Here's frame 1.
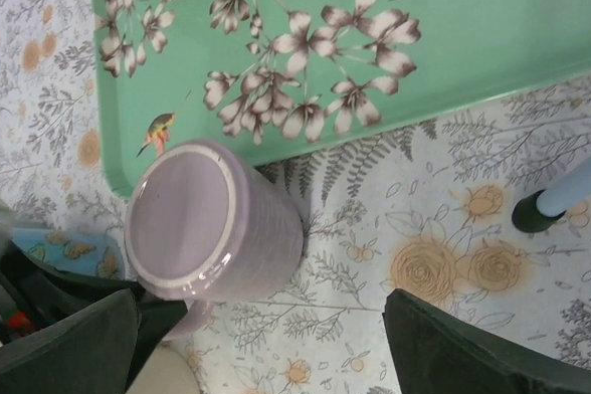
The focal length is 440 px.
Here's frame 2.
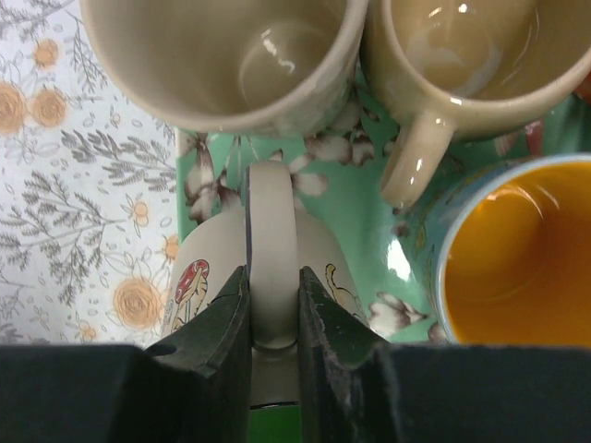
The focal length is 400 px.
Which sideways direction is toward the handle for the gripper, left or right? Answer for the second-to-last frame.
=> Left.
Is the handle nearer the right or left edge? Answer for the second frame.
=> Right.
